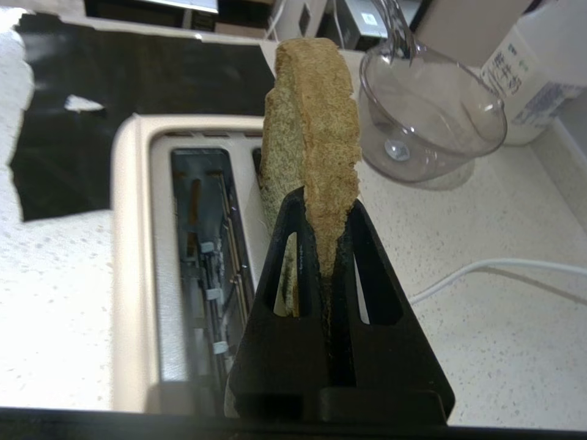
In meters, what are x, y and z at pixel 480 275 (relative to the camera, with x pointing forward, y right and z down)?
(0.426, 0.201, 0.060)

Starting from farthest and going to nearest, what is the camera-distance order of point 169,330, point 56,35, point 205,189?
point 56,35 > point 205,189 > point 169,330

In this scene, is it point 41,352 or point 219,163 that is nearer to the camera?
point 219,163

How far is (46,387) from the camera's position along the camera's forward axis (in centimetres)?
26.3

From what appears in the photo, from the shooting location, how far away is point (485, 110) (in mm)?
460

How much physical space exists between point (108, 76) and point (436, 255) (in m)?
0.411

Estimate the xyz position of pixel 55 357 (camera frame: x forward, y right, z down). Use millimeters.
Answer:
(274, -171, 99)

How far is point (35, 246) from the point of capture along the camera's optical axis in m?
0.312

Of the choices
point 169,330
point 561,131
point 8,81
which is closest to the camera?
point 169,330

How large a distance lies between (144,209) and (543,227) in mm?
501

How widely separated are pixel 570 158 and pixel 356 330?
1.931 ft

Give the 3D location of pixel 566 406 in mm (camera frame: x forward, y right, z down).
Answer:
(371, 255, 174)

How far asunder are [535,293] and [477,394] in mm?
151

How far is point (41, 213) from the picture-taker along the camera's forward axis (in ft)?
1.070

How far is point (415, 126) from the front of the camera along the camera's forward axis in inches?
19.48

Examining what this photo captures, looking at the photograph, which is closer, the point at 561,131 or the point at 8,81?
the point at 8,81

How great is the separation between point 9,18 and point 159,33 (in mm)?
165

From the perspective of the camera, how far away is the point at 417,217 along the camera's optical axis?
1.468ft

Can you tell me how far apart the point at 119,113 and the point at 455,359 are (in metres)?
0.411

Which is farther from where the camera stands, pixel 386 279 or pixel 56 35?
pixel 56 35

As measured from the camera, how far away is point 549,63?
1.507 ft

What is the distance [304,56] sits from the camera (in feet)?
0.348

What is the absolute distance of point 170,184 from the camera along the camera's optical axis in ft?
0.602
